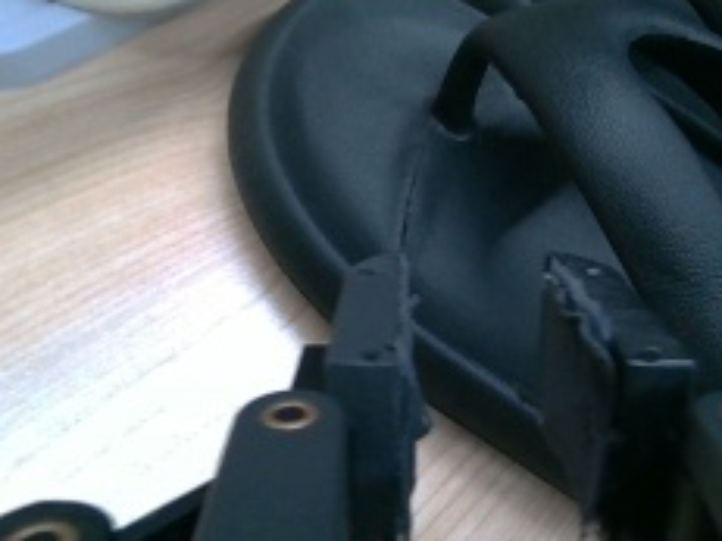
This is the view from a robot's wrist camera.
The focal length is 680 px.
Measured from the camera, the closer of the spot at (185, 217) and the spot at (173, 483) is the spot at (173, 483).
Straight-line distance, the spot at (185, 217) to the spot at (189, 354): 4 cm.
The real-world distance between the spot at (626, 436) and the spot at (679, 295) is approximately 6 cm.
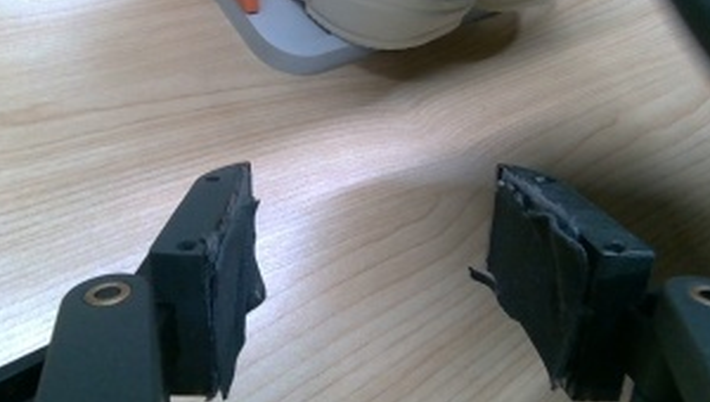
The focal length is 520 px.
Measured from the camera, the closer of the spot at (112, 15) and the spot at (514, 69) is the spot at (112, 15).
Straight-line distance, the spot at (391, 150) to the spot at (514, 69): 11 cm.
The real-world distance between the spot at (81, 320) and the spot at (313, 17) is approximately 20 cm.
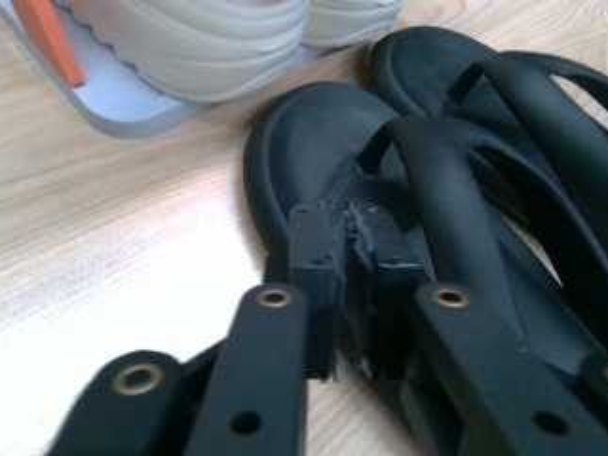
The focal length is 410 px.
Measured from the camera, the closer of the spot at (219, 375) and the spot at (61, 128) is the spot at (219, 375).
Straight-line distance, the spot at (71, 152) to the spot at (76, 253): 5 cm.
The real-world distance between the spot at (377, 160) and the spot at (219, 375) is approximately 16 cm.
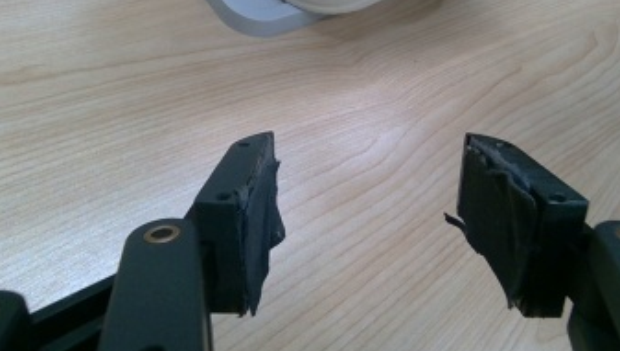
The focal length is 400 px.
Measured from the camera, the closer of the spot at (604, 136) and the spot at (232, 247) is the spot at (232, 247).
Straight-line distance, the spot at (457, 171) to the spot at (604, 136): 15 cm.
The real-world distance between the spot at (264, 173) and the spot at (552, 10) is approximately 38 cm.
